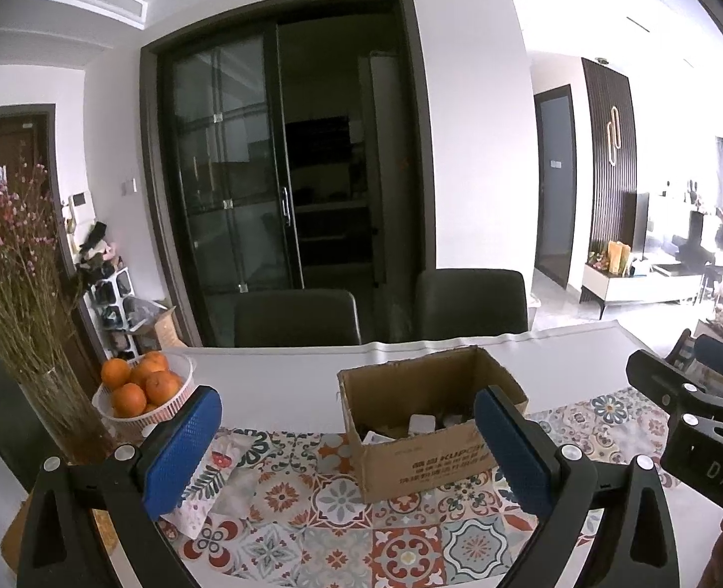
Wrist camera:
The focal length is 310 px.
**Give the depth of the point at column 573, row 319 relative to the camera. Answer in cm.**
219.4 cm.

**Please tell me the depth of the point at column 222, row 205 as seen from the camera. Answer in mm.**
1562 mm.

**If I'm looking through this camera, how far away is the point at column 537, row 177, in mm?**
1369 mm.

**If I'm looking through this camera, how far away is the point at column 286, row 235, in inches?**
63.3 in.

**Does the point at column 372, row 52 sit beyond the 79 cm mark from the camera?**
Yes.

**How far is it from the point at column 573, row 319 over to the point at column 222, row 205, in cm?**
278.8 cm.

